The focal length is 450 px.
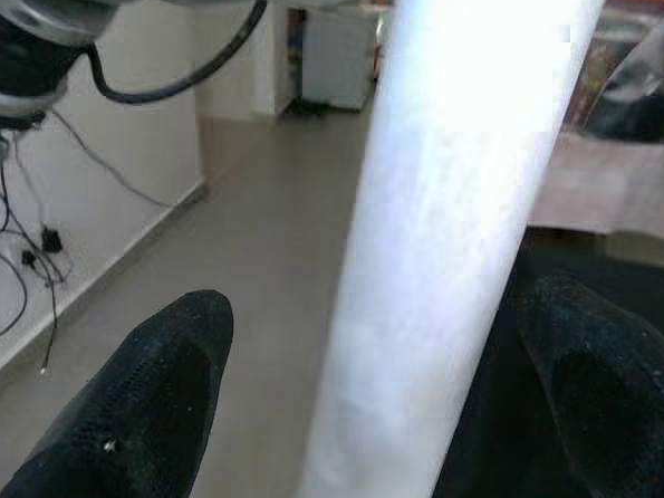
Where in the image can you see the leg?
(450, 246)

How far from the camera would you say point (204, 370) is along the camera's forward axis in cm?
8.2

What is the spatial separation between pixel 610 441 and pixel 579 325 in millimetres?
20

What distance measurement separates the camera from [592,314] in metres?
0.08

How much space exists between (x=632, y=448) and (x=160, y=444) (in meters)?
0.07

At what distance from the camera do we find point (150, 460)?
2.57 inches

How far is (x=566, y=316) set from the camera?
0.08 meters

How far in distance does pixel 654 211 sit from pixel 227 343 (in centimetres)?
104.6

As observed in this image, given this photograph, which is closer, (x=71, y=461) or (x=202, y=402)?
(x=71, y=461)

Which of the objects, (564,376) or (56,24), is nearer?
(564,376)

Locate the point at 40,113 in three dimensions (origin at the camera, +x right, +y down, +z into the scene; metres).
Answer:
(-0.173, -0.080, 0.271)

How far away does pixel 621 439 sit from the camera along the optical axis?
0.07 meters

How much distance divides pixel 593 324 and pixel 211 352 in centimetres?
6.9

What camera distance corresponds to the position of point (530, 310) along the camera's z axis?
0.10 meters

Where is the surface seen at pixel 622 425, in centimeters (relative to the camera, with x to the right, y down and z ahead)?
(4.4, 2.7, 6.8)

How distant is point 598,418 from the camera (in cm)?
7.2

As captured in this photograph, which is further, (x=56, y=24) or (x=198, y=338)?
(x=56, y=24)

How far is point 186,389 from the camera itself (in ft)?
0.25
